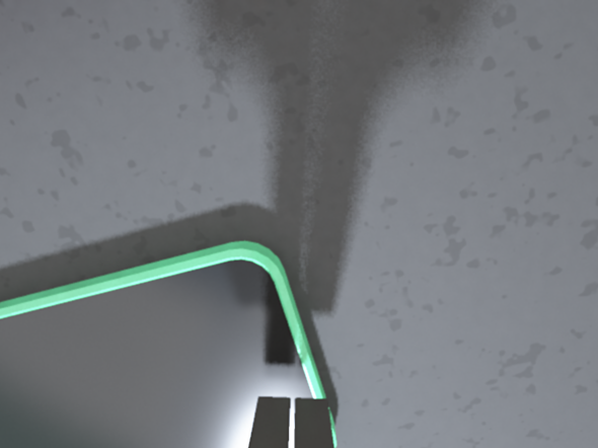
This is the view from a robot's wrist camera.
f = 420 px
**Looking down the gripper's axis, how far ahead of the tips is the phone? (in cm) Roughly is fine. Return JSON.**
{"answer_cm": 1}

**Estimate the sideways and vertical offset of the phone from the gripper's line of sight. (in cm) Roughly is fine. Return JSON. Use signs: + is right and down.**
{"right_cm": -6, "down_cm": 0}

